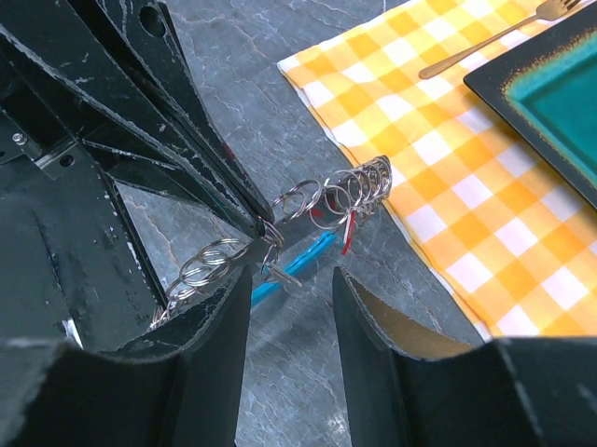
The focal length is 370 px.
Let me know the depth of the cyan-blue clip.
About 28.5 centimeters.
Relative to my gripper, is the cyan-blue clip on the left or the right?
Right.
